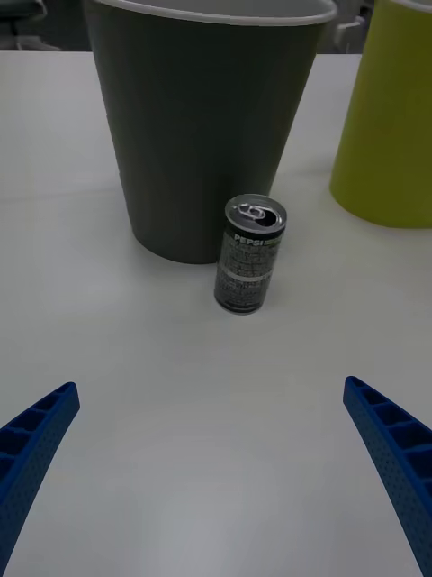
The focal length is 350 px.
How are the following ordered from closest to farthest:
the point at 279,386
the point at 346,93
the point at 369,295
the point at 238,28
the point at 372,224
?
the point at 238,28, the point at 279,386, the point at 369,295, the point at 372,224, the point at 346,93

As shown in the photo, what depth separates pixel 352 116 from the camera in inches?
17.22

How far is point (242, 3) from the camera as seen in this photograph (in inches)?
14.00

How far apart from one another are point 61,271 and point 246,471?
26.6 centimetres

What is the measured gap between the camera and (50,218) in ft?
1.415

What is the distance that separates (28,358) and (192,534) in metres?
0.192

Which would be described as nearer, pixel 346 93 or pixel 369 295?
pixel 369 295

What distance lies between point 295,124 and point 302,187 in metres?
0.223

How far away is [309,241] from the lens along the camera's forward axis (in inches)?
17.36

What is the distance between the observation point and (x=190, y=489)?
0.243m

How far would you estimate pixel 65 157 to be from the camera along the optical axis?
1.741 ft

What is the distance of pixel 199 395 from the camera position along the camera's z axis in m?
0.291

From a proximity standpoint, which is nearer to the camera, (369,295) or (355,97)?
(369,295)

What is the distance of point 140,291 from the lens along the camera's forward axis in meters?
0.363

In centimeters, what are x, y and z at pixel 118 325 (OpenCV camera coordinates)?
(-9.1, 3.3, 33.2)

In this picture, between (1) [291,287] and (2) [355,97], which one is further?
(2) [355,97]

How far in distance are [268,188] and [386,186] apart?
17.3 centimetres

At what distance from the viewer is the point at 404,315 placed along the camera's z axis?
0.368 metres

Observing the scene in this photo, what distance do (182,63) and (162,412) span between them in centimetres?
25.2

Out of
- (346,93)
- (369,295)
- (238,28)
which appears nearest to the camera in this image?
(238,28)

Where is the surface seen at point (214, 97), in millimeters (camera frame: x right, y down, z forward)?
(0, -138, 252)

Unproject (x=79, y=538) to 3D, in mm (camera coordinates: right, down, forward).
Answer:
(-85, 156, 220)

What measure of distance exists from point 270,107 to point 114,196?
0.268 m
